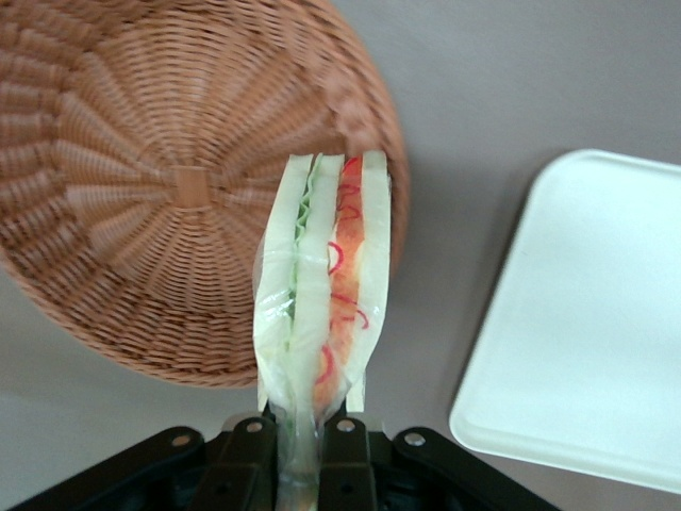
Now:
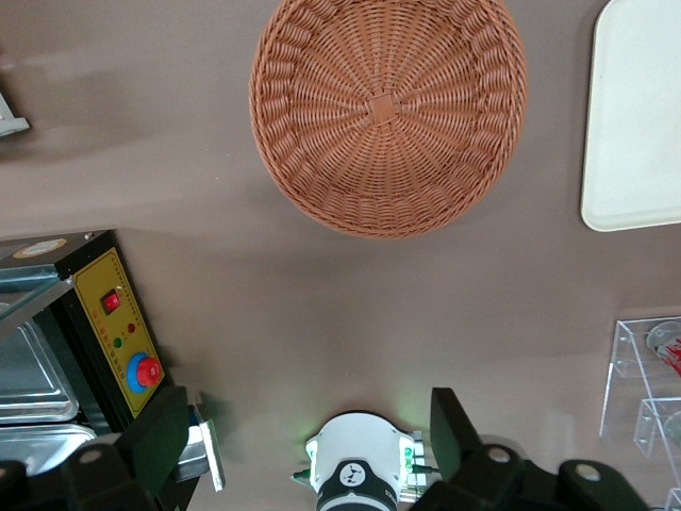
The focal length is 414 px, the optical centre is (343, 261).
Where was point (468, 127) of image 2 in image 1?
hidden
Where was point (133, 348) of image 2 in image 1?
out of view
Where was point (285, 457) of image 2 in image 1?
out of view
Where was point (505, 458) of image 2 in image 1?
on the gripper
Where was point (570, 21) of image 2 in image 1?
[502, 163]
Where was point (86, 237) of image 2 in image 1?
out of view
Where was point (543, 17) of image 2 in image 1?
[465, 142]
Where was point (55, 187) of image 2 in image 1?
out of view
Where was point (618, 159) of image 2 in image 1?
[518, 365]
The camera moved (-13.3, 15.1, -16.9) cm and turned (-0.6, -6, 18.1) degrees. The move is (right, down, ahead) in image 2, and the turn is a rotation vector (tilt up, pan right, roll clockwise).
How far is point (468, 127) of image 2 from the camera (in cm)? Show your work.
Match in image 1: hidden, so can't triangulate
Estimated depth ≈ 47.7 cm
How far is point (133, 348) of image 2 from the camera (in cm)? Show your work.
Match in image 1: out of view, so can't triangulate
Estimated depth ≈ 59.2 cm
